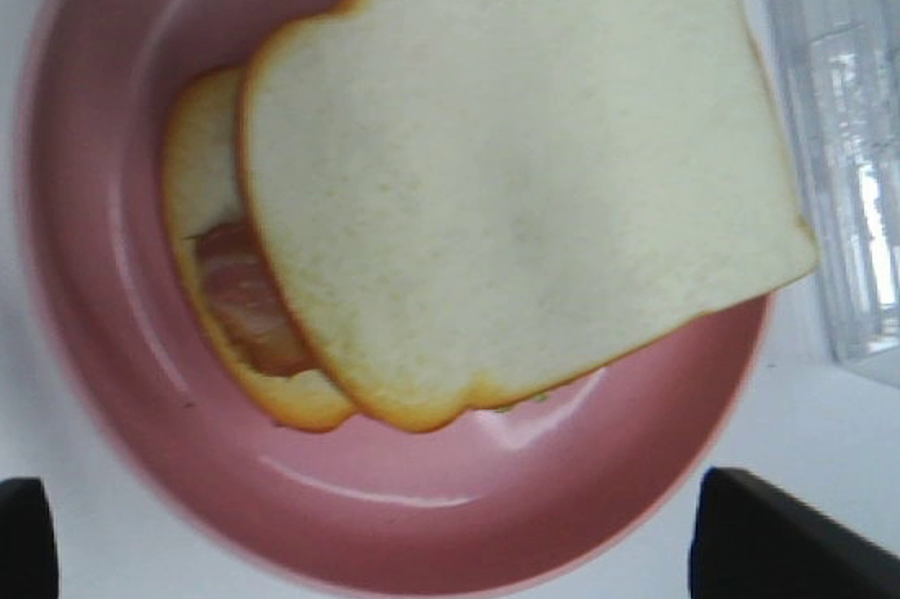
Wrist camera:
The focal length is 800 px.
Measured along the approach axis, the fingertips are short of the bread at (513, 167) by 9 cm.
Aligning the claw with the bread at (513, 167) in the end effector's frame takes 3 cm to the right and 4 cm up.
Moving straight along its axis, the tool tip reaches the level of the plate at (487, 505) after 11 cm.
